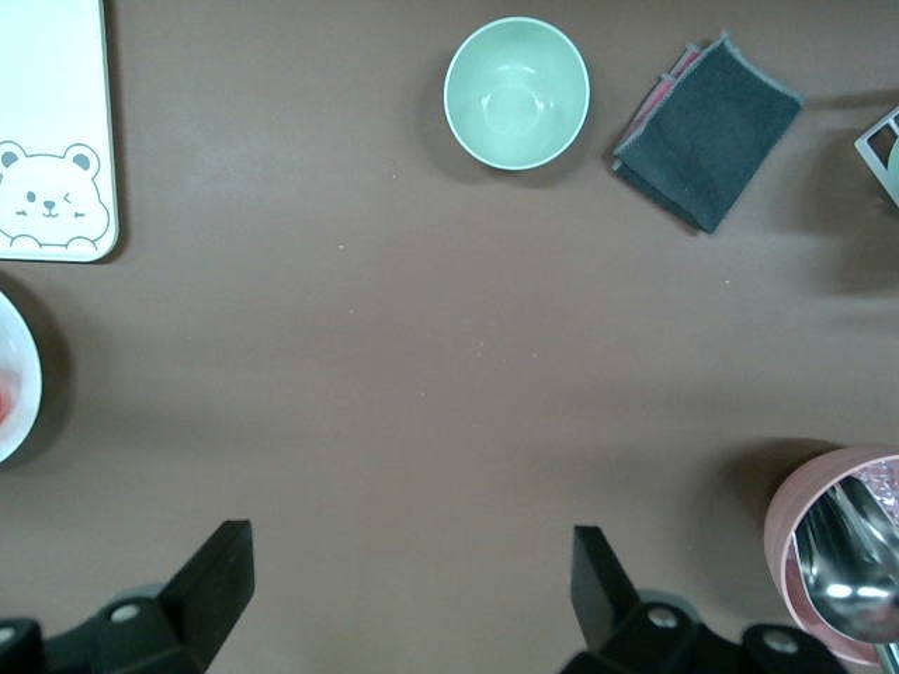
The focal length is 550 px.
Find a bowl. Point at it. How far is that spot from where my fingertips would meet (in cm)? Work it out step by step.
Where the fingertips would meet: at (417, 537), depth ≈ 16.4 cm
Bowl: at (516, 87), depth ≈ 48.1 cm
Forward = object depth - fingertip depth = 48.1 - 16.4 = 31.7 cm
Right of the fingertips ≈ 6.7 cm
Down from the fingertips ≈ -28.3 cm
Straight-line distance = √(forward² + right² + down²) = √(31.7² + 6.7² + (-28.3)²) = 43.0 cm
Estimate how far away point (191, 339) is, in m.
0.544
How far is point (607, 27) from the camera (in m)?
0.483
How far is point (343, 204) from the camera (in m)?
0.517
